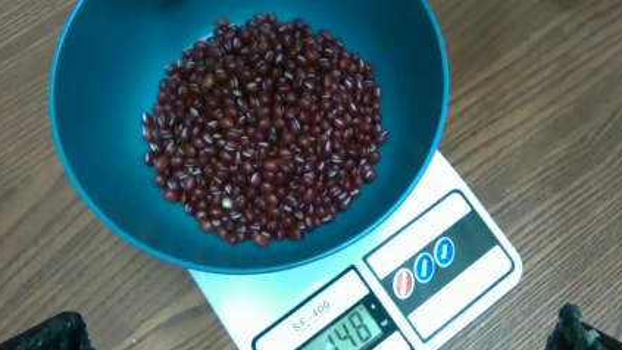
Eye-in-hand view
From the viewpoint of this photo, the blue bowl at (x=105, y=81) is 0.233m away.
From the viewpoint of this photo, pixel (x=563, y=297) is 0.272m away.
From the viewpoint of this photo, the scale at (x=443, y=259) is 0.262m away.
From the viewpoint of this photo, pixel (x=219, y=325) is 0.272m away.
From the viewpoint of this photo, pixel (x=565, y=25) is 0.321m away.
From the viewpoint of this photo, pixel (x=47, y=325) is 0.085m away.
